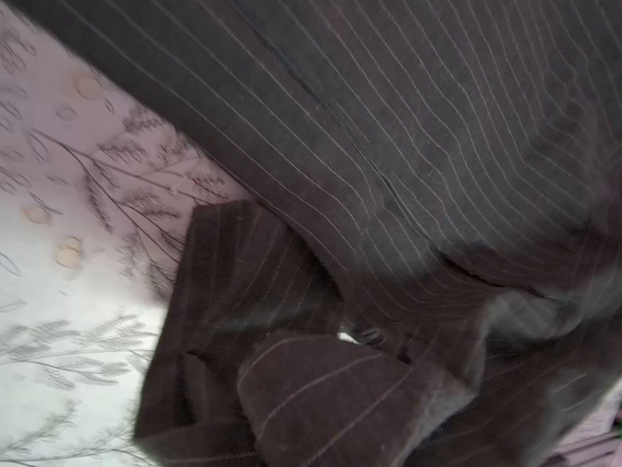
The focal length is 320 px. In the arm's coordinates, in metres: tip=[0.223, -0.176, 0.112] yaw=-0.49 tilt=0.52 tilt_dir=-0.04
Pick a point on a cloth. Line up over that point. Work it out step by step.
Cloth: at (425, 97)
Going straight down, the gripper lands at: (226, 304)
Error right in the picture ≈ 0.134 m
Error up in the picture ≈ 0.112 m
Picture right, in the arm's axes = (cos(yaw), sin(yaw)) = (cos(-0.49), sin(-0.49)) = (0.882, -0.471)
Picture up, in the arm's axes = (-sin(yaw), cos(yaw)) = (0.471, 0.882)
Move = error right × picture right + error up × picture up = 0.134 × (0.882, -0.471) + 0.112 × (0.471, 0.882) = (0.171, 0.036) m
New position = tip + move = (0.223, -0.176) + (0.171, 0.036) = (0.394, -0.140) m
Distance to move = √(0.171² + 0.036²) = 0.175 m
Already lined up (within 0.02 m)? 0.175 ≥ 0.02, so no
